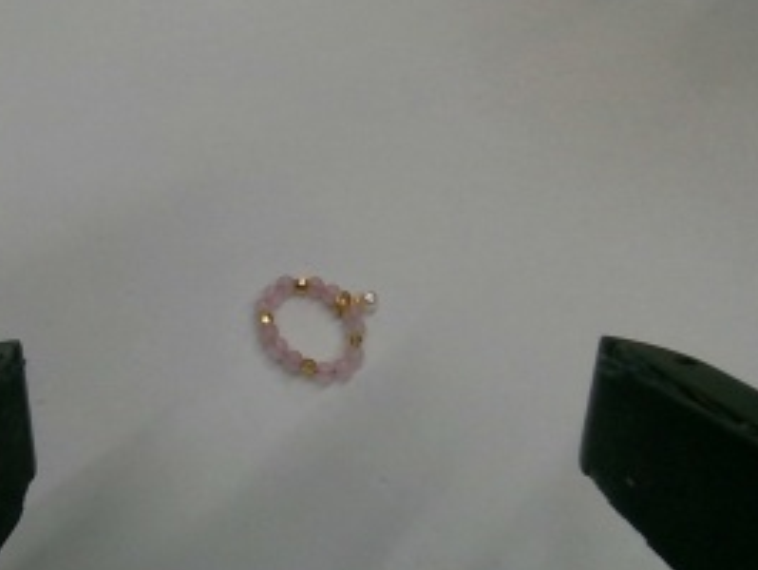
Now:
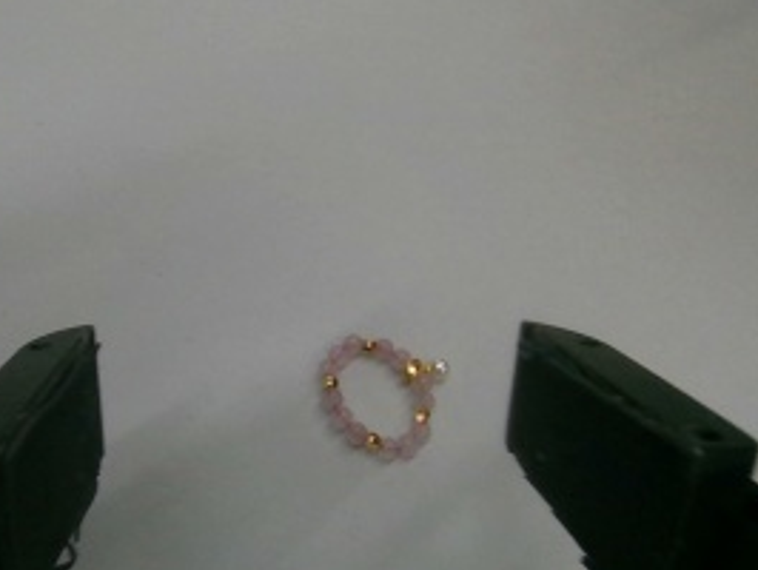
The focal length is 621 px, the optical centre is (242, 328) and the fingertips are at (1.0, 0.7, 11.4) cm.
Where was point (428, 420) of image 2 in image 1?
[361, 344]
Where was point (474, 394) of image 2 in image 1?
[403, 319]
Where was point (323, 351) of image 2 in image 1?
[258, 293]
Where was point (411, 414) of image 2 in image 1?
[345, 341]
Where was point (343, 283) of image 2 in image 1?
[273, 232]
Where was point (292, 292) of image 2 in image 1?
[225, 243]
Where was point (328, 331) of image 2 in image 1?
[262, 274]
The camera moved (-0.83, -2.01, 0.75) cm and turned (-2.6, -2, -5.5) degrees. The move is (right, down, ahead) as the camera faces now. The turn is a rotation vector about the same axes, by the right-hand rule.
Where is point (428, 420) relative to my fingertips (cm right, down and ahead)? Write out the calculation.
In image 1: (361, 344)
Lens distortion: small
With the camera's turn undone = (361, 344) rotated by (2.6, 2, 5.5) degrees = (383, 328)
Shift in y = 328 − 420 = -92 px
Pixels from centre = 328 − 328 = 0 px
Depth = (focal length × move down − pixels from centre × move ahead) ÷ shift = (621 × (-2.01) − 0 × 0.75) ÷ (-92) = (-1248.21 − 0) ÷ (-92) = -1248.21 ÷ (-92) = 13.6 cm
Right of the camera = (x − centre x) × depth ÷ focal length = (428 − 242) × 13.6 ÷ 621 = 4.1 cm
Down from the camera = (y − centre y) × depth ÷ focal length = (420 − 328) × 13.6 ÷ 621 = 2.0 cm
From the fingertips = (right, down, depth) − fingertips = (4.1, 2.0, 13.6) − (1.0, 0.7, 11.4) = (3.1, 1.3, 2.2) cm
Between the fingers? no
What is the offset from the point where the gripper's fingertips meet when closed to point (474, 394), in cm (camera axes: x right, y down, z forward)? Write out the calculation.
In image 1: (403, 319)
Lens distortion: small
With the camera's turn undone = (403, 319) rotated by (2.6, 2, 5.5) degrees = (428, 307)
Shift in y = 307 − 394 = -87 px
Pixels from centre = 307 − 328 = -21 px
Depth = (focal length × move down − pixels from centre × move ahead) ÷ shift = (621 × (-2.01) − (-21) × 0.75) ÷ (-87) = (-1248.21 − (-15.75)) ÷ (-87) = -1232.46 ÷ (-87) = 14.2 cm
Right of the camera = (x − centre x) × depth ÷ focal length = (474 − 242) × 14.2 ÷ 621 = 5.3 cm
Down from the camera = (y − centre y) × depth ÷ focal length = (394 − 328) × 14.2 ÷ 621 = 1.5 cm
From the fingertips = (right, down, depth) − fingertips = (5.3, 1.5, 14.2) − (1.0, 0.7, 11.4) = (4.3, 0.8, 2.8) cm
Between the fingers? no
